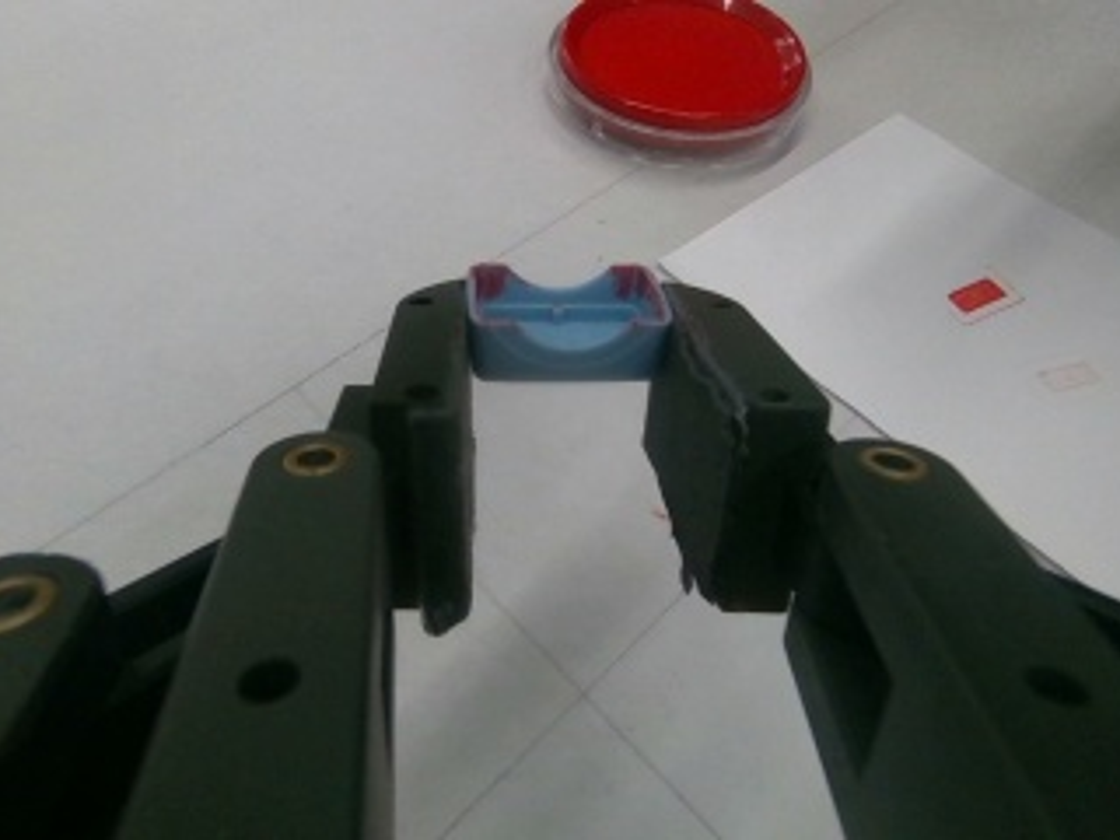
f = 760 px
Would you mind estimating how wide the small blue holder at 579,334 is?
1.0 cm.
